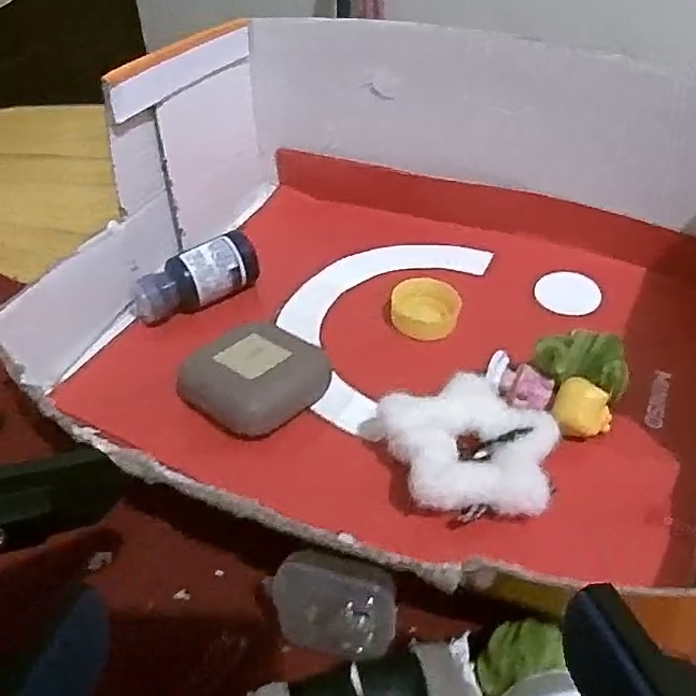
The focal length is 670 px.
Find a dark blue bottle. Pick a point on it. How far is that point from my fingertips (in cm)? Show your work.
Where the fingertips would meet: at (335, 594), depth: about 12.9 cm
Dark blue bottle: at (200, 273), depth: about 28.7 cm
Ahead = object depth - fingertip depth = 28.7 - 12.9 = 15.8 cm
Right of the fingertips: about -5.8 cm
Down from the fingertips: about -9.8 cm
Total distance = sqrt(ahead^2 + right^2 + down^2) = sqrt(15.8^2 + (-5.8)^2 + (-9.8)^2) = 19.5 cm
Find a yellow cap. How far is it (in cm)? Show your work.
Position in the image: (425, 309)
Opposite edges: (386, 300), (457, 317)
Span in the image = sqrt((457 - 386)^2 + (317 - 300)^2) = 73 px
Physical span: about 3.1 cm
Distance = focal length * physical span / span in the image = 670 * 3.1 / 73 = 28.5 cm
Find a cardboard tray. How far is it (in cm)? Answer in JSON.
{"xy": [216, 494], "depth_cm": 17.6}
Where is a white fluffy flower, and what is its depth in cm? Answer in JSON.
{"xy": [470, 446], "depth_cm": 22.6}
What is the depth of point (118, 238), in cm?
28.6
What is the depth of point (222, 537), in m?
0.222
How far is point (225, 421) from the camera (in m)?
0.238
